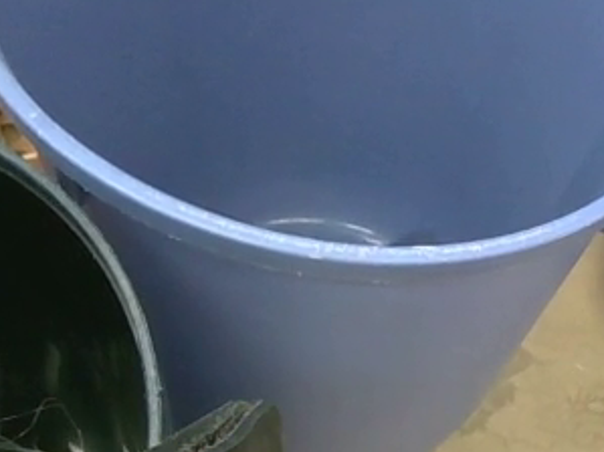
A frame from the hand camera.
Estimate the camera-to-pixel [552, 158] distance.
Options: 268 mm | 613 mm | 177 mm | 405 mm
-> 405 mm
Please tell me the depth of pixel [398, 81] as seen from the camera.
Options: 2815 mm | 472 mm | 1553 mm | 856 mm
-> 472 mm
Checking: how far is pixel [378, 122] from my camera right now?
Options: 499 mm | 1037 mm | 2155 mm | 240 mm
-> 499 mm
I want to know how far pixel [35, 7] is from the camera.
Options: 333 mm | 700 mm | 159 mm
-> 333 mm
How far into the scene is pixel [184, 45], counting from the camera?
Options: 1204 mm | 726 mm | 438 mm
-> 438 mm
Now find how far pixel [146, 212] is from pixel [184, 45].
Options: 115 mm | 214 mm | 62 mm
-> 214 mm
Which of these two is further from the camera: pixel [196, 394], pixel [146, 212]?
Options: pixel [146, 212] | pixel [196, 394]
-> pixel [196, 394]
